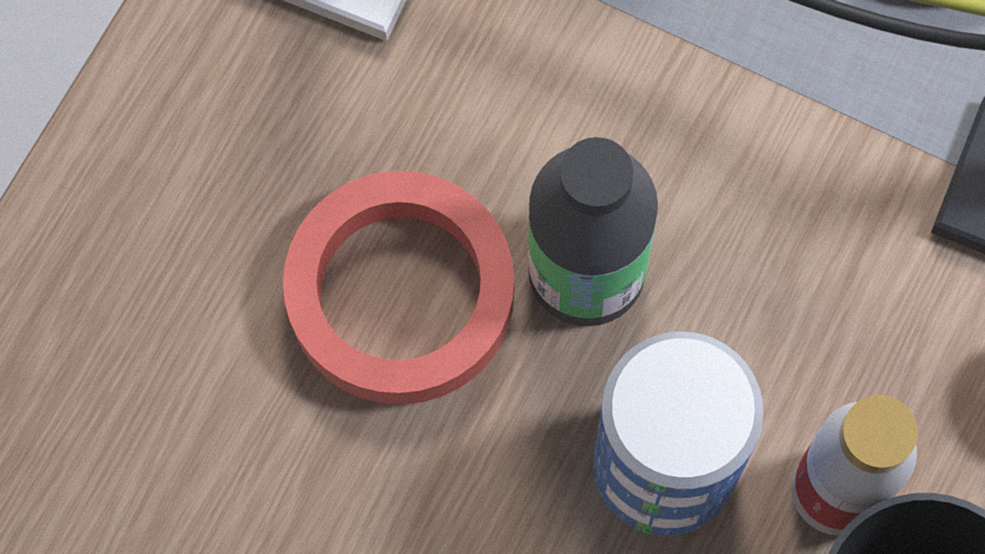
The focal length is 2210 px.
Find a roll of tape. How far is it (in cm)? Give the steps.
Pixel: (378, 206)
Endpoints: (398, 171), (398, 404)
Size in the image = 404 - 171 = 233 px
True size: about 11.0 cm
Depth = focal length * true size / size in the image = 2210 * 11.0 / 233 = 104.3 cm
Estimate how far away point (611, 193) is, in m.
0.91
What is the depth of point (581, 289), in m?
0.98
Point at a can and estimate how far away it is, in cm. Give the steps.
Pixel: (676, 432)
Endpoints: (599, 421), (754, 446)
Size in the image = sqrt((754 - 599)^2 + (446 - 421)^2) = 157 px
True size: about 6.4 cm
Depth = focal length * true size / size in the image = 2210 * 6.4 / 157 = 90.1 cm
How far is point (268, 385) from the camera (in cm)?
103.1
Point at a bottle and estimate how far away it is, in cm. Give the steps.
Pixel: (855, 462)
Endpoints: (825, 420), (882, 501)
Size in the image = sqrt((882 - 825)^2 + (501 - 420)^2) = 99 px
True size: about 4.1 cm
Depth = focal length * true size / size in the image = 2210 * 4.1 / 99 = 91.5 cm
